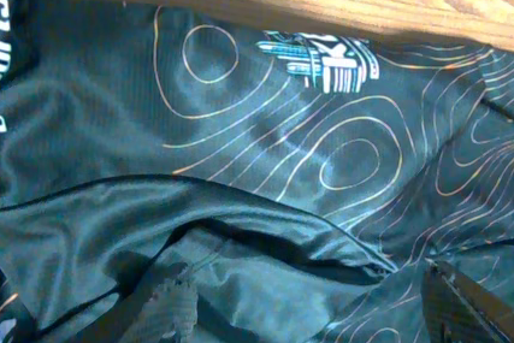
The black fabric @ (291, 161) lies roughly 11 cm from the fingertips.
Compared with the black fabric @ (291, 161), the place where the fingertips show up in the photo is lower.
